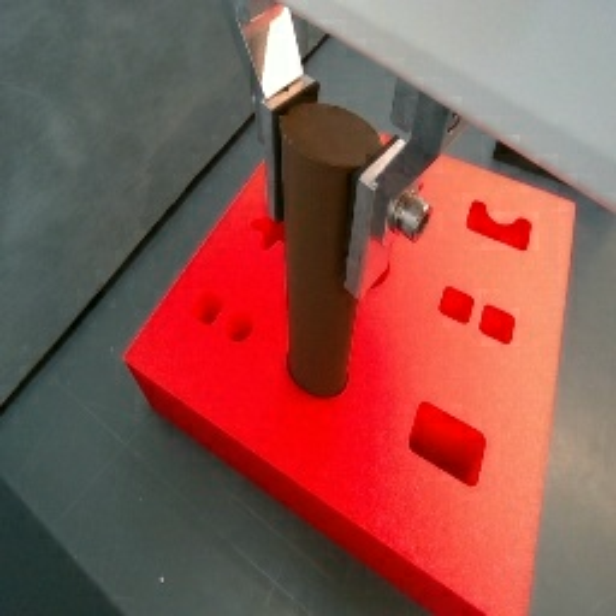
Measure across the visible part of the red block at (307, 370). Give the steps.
Actual size ≈ 24.1 cm
Endpoints: (129, 349), (552, 399)
Apparent size = √((552 − 129)² + (399 − 349)²) = 426 px
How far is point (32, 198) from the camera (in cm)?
28.7
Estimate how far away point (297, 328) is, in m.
0.178
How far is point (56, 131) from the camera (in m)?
0.301
